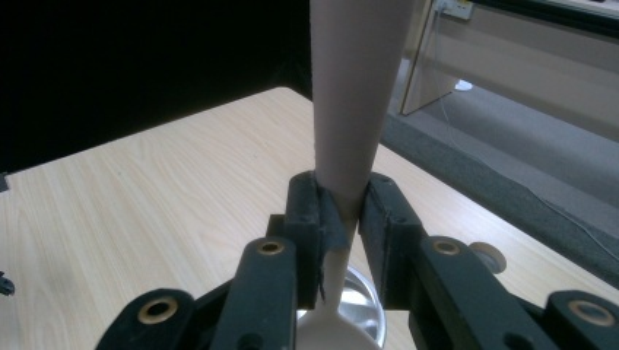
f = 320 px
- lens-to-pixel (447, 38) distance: 6 ft
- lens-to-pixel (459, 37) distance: 5 ft
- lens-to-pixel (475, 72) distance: 6 ft
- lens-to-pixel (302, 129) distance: 2 ft
